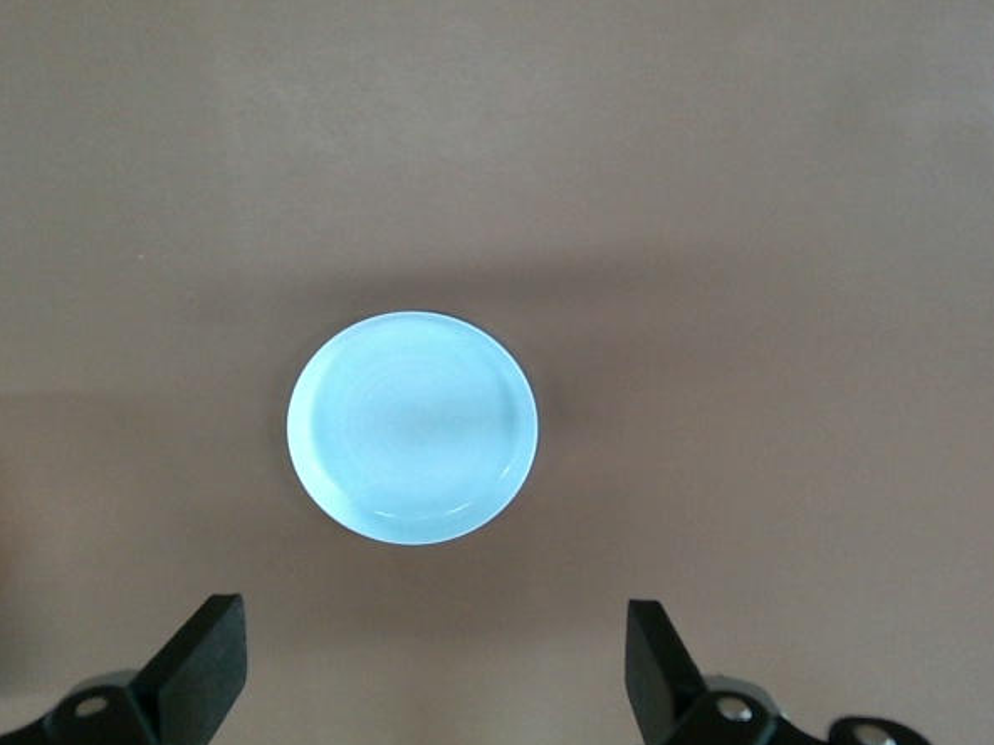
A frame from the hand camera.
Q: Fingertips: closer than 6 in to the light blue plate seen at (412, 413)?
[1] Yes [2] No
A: [2] No
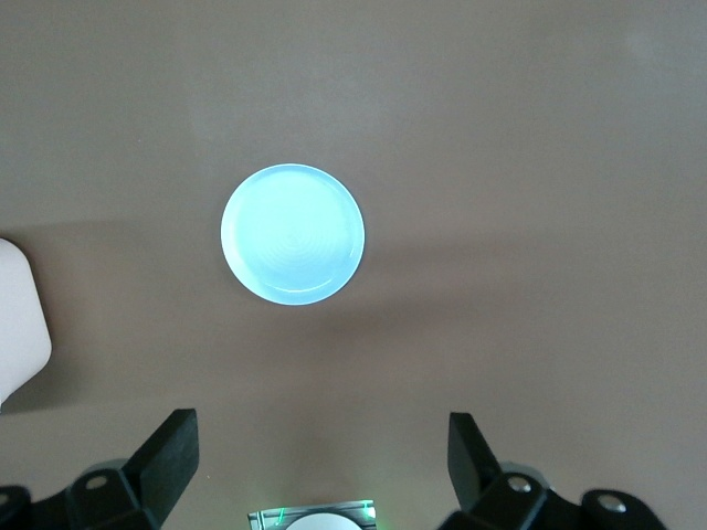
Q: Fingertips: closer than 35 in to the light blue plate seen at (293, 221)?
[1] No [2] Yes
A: [2] Yes
